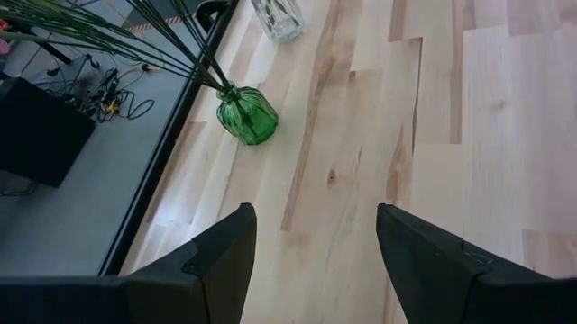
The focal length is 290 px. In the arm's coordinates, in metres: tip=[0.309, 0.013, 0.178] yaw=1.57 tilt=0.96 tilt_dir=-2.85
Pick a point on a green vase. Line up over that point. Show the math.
Green vase: at (246, 114)
Spot straight below the gripper: (385, 289)
Gap right in the image ~ -0.129 m
Gap up in the image ~ 0.206 m
Image right, in the arm's axes = (cos(yaw), sin(yaw)) = (cos(1.57), sin(1.57)) = (0.001, 1.000)
Image up, in the arm's axes = (-sin(yaw), cos(yaw)) = (-1.000, 0.001)
Move = gap right * image right + gap up * image up = -0.129 * (0.001, 1.000) + 0.206 * (-1.000, 0.001) = (-0.206, -0.129) m
Goal = tip + move = (0.309, 0.013) + (-0.206, -0.129) = (0.103, -0.116) m
Distance to move = sqrt((-0.206)**2 + (-0.129)**2) = 0.243 m
Lined up already (within 0.02 m)? 0.243 >= 0.02, so no
